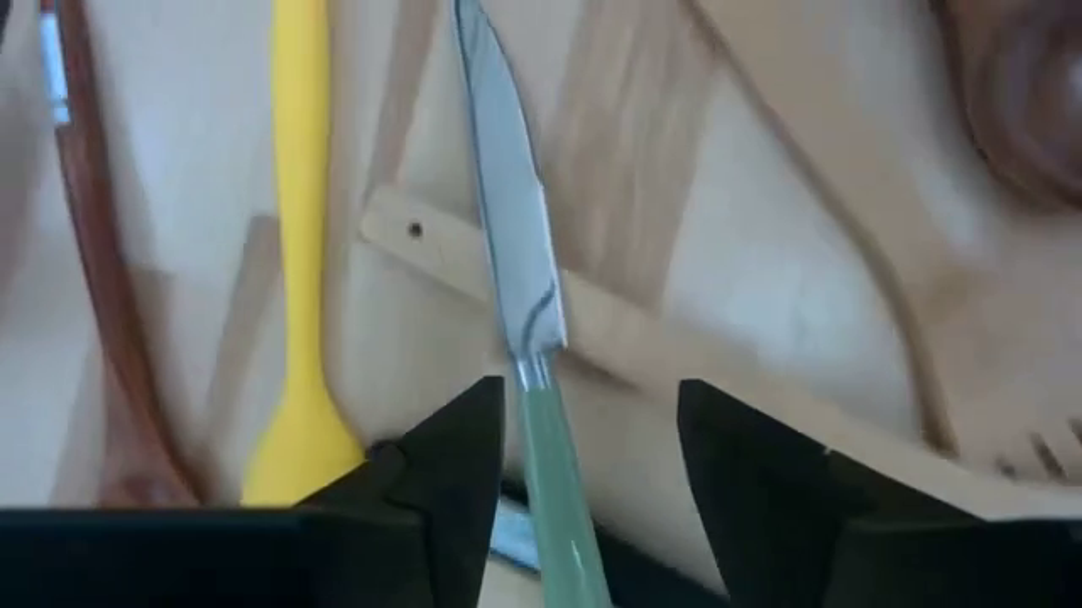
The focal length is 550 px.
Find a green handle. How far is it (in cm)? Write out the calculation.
Position in the image: (572, 575)
Endpoints: (529, 491), (579, 480)
Apparent size = √((579 - 529)² + (491 - 480)²) = 51 px
True size ≈ 1.4 cm
Depth = focal length · true size / apparent size = 550 · 1.4 / 51 = 15.1 cm
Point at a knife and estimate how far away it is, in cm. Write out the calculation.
Position in the image: (509, 183)
Endpoints: (498, 308), (560, 298)
Apparent size = √((560 - 498)² + (308 - 298)²) = 63 px
True size ≈ 1.9 cm
Depth = focal length · true size / apparent size = 550 · 1.9 / 63 = 16.6 cm
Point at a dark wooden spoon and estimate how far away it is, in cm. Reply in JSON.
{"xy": [144, 475], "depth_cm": 17.1}
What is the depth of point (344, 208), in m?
0.175
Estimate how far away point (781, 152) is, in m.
0.167
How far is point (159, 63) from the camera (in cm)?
18.0
